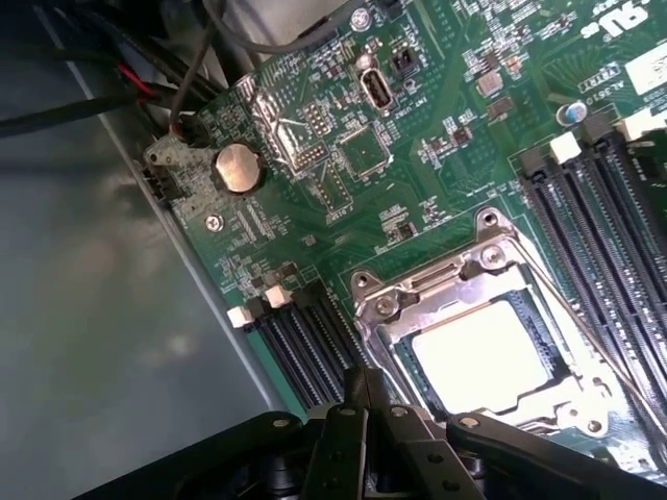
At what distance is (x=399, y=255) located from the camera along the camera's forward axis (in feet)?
0.55

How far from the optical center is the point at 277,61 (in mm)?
161

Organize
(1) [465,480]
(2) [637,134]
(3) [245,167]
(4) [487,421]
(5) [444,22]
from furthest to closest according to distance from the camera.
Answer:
(3) [245,167], (5) [444,22], (2) [637,134], (4) [487,421], (1) [465,480]

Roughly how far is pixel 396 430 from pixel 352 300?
82 mm

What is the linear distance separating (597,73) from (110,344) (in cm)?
18.5

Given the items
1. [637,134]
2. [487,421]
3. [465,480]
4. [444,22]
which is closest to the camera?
[465,480]

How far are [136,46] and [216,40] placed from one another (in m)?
0.03

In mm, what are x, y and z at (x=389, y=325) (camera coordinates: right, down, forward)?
(23, 29, 167)

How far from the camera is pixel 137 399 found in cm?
13.1

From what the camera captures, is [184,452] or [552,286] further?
[552,286]

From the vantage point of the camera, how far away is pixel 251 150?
16.7cm

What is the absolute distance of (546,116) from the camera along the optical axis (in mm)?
144

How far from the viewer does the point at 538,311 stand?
15.5 cm

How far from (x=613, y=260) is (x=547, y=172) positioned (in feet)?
0.14

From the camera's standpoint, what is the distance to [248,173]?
6.65 inches

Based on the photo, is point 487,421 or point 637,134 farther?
point 637,134

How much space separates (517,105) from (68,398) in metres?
0.17

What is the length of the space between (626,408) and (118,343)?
19.0cm

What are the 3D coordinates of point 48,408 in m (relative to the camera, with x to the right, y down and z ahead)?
(-0.074, 0.040, 0.105)

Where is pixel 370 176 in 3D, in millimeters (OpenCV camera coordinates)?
(15, -31, 163)

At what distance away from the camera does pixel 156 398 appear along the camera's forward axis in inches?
5.42

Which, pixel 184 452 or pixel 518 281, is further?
pixel 518 281

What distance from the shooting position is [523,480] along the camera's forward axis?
0.09 metres
